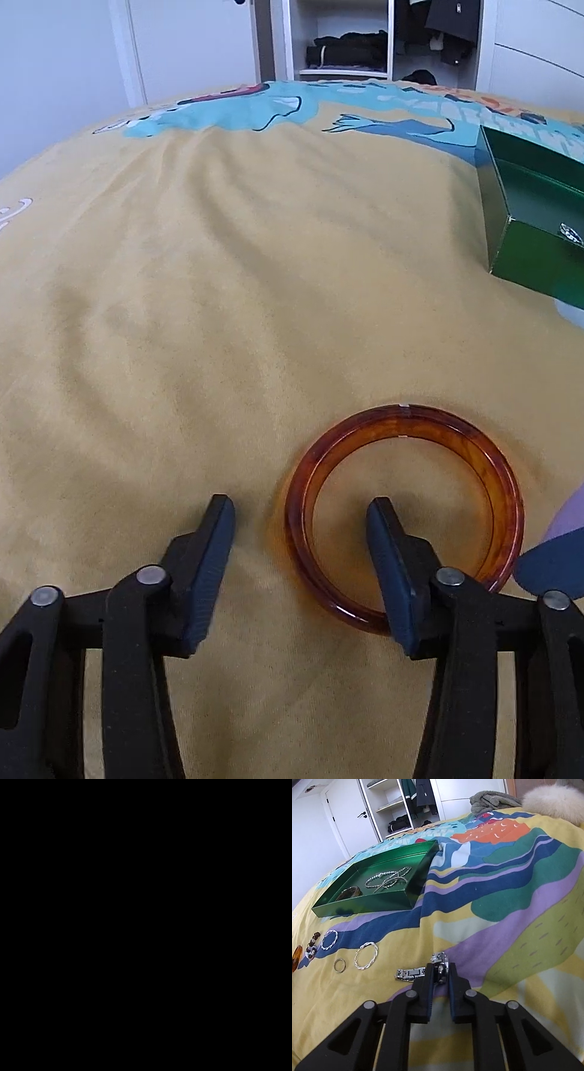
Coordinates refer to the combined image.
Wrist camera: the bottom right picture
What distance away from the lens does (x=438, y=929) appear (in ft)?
0.435

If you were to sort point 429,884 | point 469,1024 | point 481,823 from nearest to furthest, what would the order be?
point 469,1024, point 429,884, point 481,823

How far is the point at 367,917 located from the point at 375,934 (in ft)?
0.148

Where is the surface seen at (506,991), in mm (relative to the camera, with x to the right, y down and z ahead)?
(47, 45, 78)

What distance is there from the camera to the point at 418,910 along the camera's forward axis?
17.2 centimetres

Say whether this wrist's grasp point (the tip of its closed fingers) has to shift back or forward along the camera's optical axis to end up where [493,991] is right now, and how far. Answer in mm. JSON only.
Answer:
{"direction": "back", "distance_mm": 45}

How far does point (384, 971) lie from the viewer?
0.127 metres

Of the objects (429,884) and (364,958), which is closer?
(364,958)

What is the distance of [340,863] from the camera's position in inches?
72.56

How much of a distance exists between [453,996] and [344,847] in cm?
279.2

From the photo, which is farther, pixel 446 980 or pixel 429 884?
pixel 429 884

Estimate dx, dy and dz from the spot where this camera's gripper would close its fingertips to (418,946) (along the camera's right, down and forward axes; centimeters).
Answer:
(-2.3, -2.0, 0.5)

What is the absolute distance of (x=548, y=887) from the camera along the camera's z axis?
0.350 feet

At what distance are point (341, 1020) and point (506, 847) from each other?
0.338m

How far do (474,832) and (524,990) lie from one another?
0.408 metres

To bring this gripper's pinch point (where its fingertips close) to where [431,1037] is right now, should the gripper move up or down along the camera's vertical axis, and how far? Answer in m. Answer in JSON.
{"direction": "down", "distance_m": 0.037}

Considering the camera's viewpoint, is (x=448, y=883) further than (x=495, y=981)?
Yes

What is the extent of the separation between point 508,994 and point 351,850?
8.960 ft

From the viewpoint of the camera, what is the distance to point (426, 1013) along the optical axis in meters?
0.063

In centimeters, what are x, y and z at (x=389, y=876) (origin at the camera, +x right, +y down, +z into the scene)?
(-10.5, -10.6, 27.4)

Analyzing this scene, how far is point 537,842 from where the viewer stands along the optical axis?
0.465 ft

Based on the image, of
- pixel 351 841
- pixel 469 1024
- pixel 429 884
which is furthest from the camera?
pixel 351 841

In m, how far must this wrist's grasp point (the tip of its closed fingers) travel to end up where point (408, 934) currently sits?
0.053

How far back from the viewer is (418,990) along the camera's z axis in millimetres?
82

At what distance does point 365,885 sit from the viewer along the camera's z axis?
0.902 ft

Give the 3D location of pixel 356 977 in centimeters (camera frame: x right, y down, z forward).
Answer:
(-9.4, 5.9, 13.0)

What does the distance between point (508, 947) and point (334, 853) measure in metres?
2.752
